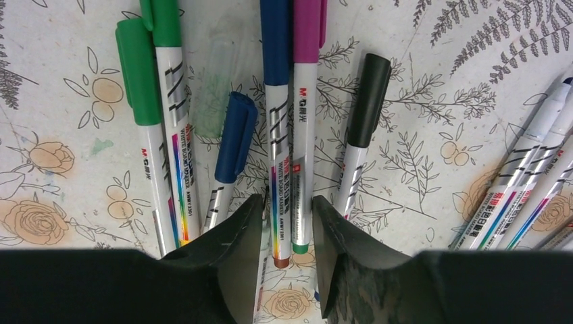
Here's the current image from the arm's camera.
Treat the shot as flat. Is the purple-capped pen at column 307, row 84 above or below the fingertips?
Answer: Above.
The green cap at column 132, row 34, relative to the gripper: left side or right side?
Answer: Left.
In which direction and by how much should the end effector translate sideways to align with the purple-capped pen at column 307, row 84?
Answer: Right 8 mm.
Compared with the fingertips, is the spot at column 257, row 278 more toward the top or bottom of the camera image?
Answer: Bottom.
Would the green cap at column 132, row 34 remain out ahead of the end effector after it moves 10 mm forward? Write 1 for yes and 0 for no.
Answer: 1
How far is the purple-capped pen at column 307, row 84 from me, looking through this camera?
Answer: 124 mm.
